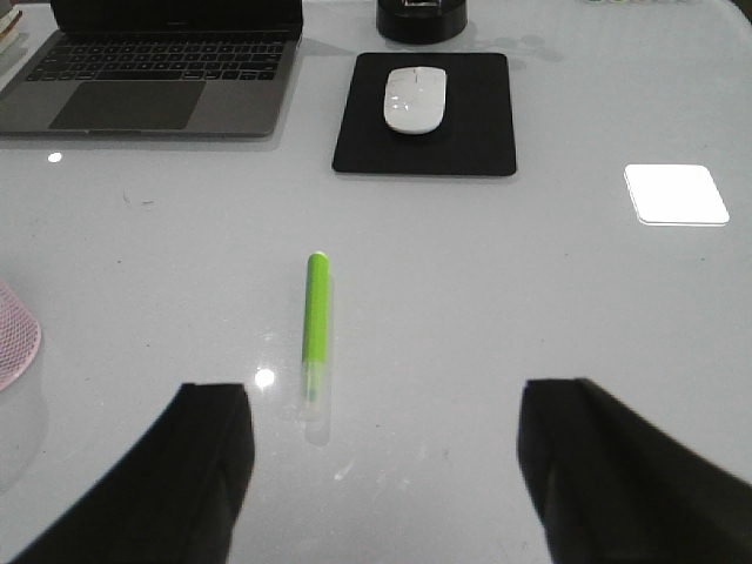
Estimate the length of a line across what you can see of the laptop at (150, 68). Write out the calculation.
Physical size: about 30.1 cm
Edges: (22, 68), (290, 68)
Apparent size = 290 - 22 = 268 px
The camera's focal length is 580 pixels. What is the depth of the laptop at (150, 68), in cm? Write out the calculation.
Depth = focal length * physical size / apparent size = 580 * 30.1 / 268 = 65.1 cm
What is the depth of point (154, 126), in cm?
56.3
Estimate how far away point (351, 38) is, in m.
0.68
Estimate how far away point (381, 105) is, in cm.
58.2
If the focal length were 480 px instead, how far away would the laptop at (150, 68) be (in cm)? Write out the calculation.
Depth = focal length * physical size / apparent size = 480 * 30.1 / 268 = 53.9 cm
